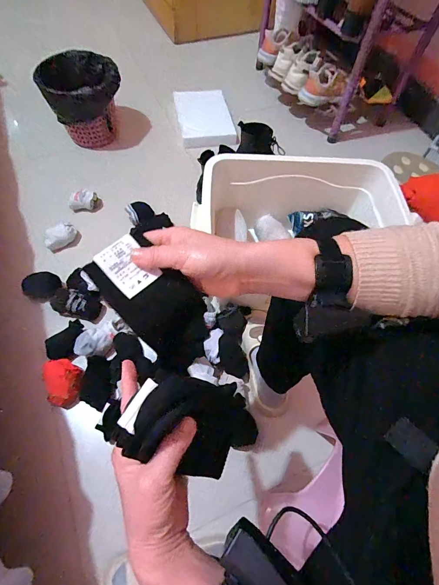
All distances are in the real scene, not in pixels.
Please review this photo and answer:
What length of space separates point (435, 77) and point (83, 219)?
1.42 metres

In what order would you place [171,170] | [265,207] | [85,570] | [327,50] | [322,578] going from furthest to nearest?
[327,50] → [171,170] → [265,207] → [85,570] → [322,578]

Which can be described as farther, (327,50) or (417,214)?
(327,50)

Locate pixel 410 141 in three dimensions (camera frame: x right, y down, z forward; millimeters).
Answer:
(783, -619, 1299)

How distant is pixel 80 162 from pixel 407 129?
4.110 ft

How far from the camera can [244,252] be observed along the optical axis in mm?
309

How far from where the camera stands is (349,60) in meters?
1.28

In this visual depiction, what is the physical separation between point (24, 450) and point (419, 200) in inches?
39.55

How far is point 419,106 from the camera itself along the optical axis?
121.4cm

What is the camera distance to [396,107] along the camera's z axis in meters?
1.23

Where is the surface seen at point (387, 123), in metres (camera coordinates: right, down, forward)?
(0.669, -0.676, 1.263)

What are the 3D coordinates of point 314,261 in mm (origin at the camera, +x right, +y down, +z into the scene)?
(93, -31, 310)

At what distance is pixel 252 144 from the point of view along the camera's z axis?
102.6cm

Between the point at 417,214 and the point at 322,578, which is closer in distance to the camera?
the point at 322,578

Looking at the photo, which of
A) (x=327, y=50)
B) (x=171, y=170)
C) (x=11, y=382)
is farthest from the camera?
(x=327, y=50)

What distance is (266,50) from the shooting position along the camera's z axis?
126.5 centimetres

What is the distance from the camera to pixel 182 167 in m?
1.16

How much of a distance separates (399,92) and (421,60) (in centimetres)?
12.2

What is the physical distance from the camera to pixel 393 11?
3.307ft

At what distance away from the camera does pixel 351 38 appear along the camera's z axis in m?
1.02

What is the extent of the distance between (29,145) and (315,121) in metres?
1.03

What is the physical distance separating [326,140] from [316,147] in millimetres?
46
